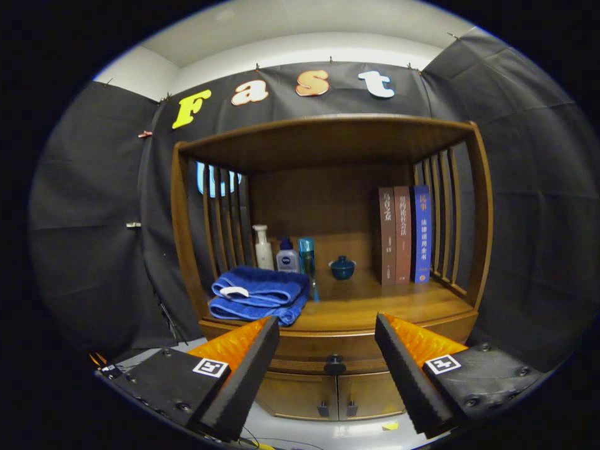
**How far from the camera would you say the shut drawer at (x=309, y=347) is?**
about 29 cm

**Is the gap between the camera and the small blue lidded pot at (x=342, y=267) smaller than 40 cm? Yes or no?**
no

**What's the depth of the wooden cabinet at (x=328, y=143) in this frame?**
about 38 cm

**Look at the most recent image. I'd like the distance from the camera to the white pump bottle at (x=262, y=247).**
about 54 cm

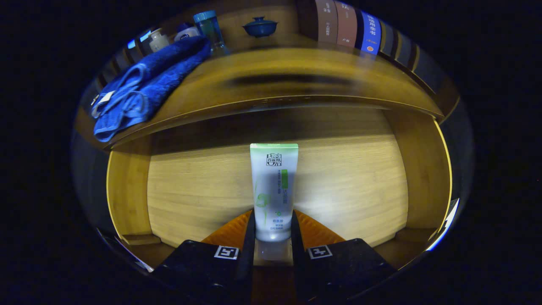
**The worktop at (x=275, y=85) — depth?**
about 8 cm

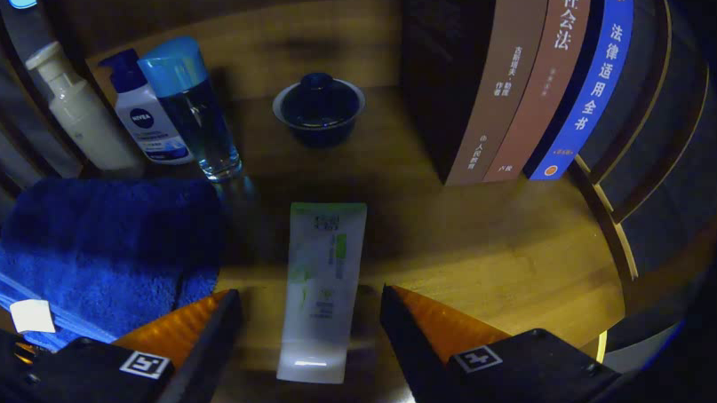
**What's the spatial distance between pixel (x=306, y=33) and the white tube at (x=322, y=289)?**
about 27 cm

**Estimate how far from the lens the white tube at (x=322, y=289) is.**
about 17 cm

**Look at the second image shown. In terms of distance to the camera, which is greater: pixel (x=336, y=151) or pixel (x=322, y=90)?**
pixel (x=336, y=151)

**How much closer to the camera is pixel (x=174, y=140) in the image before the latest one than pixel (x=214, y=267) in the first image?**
22 cm

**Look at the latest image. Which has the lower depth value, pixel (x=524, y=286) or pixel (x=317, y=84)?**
pixel (x=524, y=286)

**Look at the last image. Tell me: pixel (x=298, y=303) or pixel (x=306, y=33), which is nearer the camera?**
pixel (x=298, y=303)

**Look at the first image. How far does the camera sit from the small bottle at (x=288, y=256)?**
about 55 cm

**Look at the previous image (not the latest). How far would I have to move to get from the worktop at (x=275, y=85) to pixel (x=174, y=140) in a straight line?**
about 23 cm

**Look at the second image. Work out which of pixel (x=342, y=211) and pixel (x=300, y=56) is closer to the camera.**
pixel (x=300, y=56)

